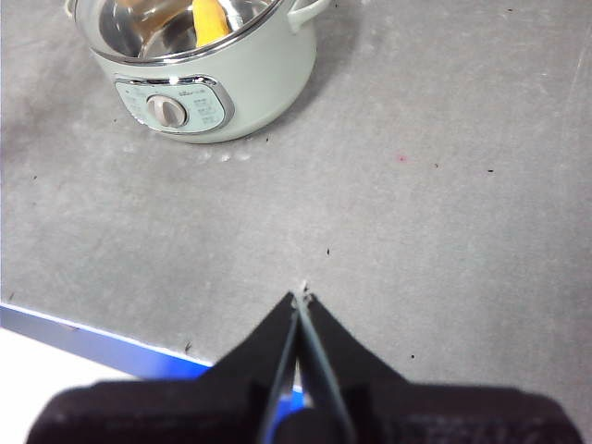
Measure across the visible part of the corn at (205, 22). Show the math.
Physical span ≈ 3.9 cm
Edge pixels: (193, 24), (226, 20)
Apparent span = sqrt((226 - 193)^2 + (24 - 20)^2) = 33 px
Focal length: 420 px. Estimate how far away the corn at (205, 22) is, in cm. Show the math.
Distance = focal length * physical span / apparent span = 420 * 3.9 / 33 = 49.6 cm
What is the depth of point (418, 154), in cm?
44.5
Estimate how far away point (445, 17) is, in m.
0.53
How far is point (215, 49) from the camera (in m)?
0.38
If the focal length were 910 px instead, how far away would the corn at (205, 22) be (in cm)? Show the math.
Distance = focal length * physical span / apparent span = 910 * 3.9 / 33 = 107.5 cm
